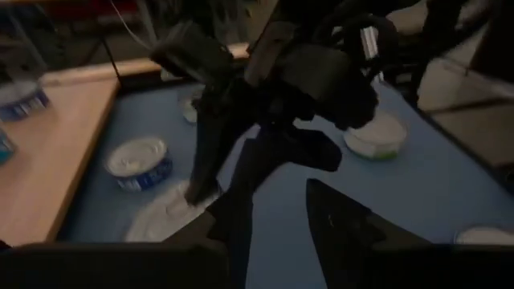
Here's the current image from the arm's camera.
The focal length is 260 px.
The blue-labelled tin at pixel (140,164): still ahead of the fingertips after they advance 50 cm in the direction they face? Reply YES or NO.
NO
In this picture, the blue-labelled tin at pixel (140,164) is left of the gripper or right?
left
